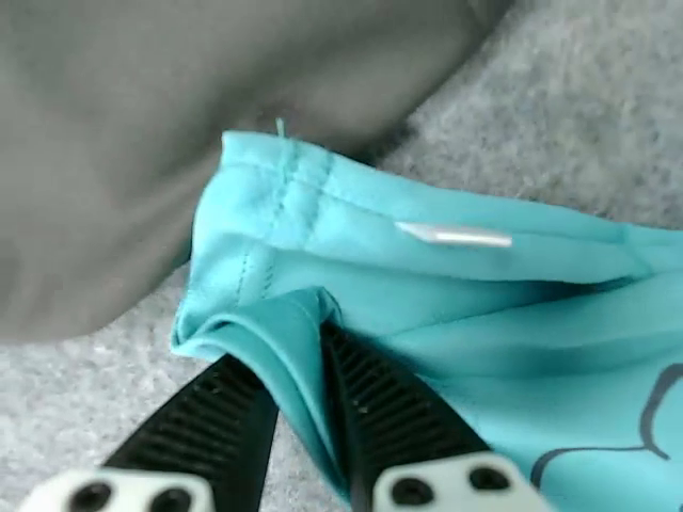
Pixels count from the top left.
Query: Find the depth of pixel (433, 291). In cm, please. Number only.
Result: 10.9
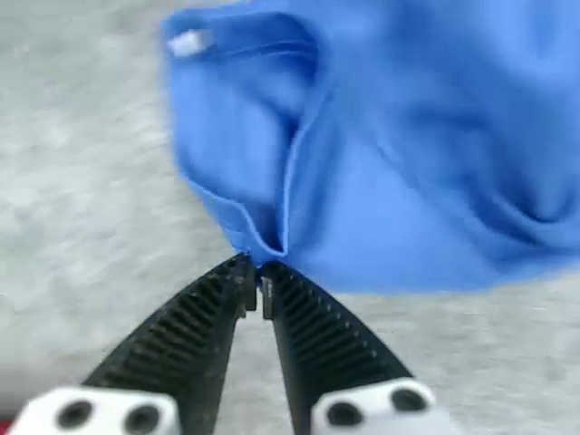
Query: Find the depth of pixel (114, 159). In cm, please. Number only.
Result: 16.4
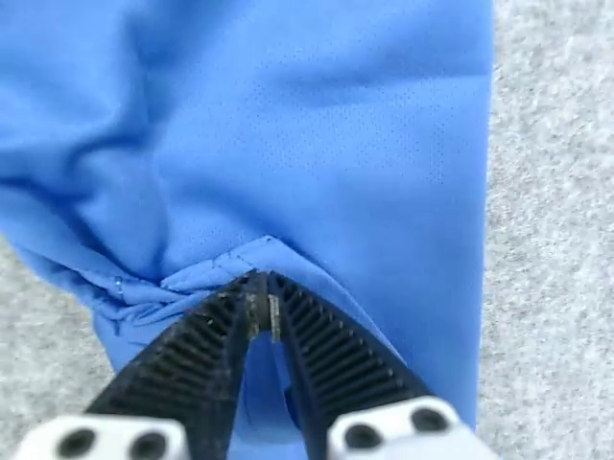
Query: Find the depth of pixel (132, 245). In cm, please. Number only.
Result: 13.2
